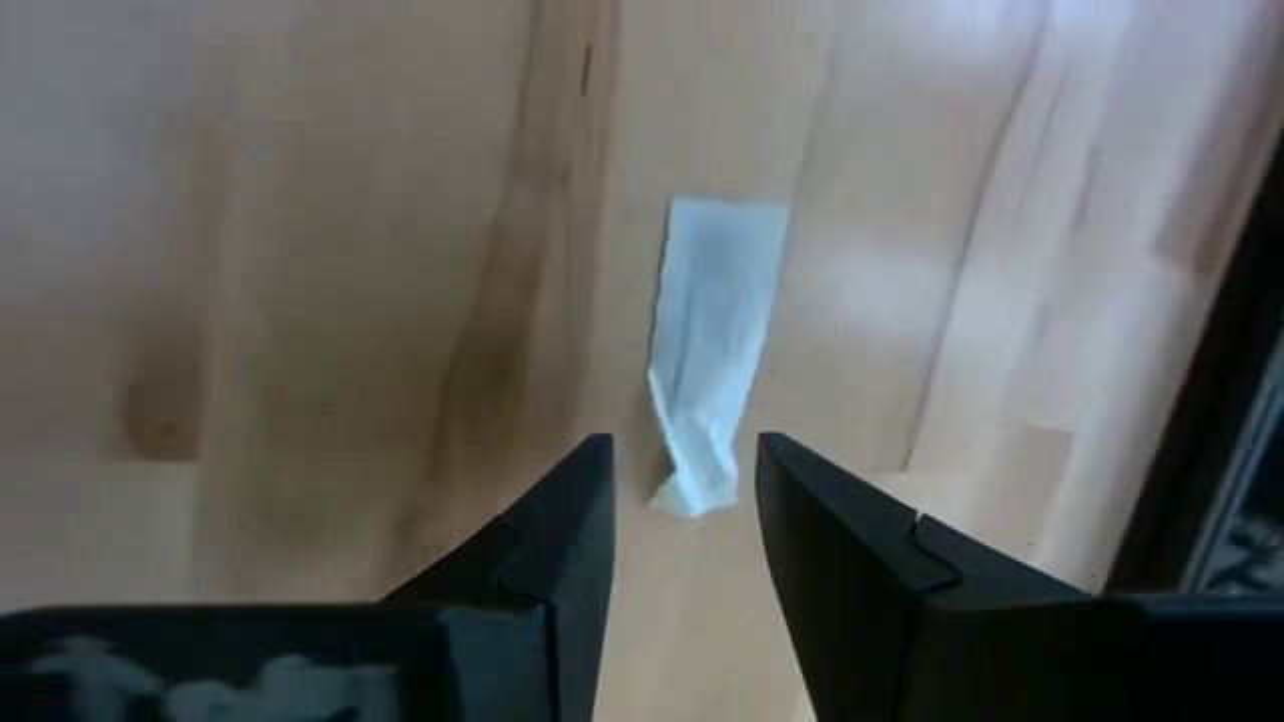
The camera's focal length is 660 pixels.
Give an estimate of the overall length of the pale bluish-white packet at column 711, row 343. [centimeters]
6.0 centimeters
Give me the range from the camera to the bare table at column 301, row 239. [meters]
0.086 meters
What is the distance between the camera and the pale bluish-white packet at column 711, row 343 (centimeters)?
12.2 centimeters
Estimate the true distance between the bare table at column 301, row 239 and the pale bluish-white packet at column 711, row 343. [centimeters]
6.9 centimeters
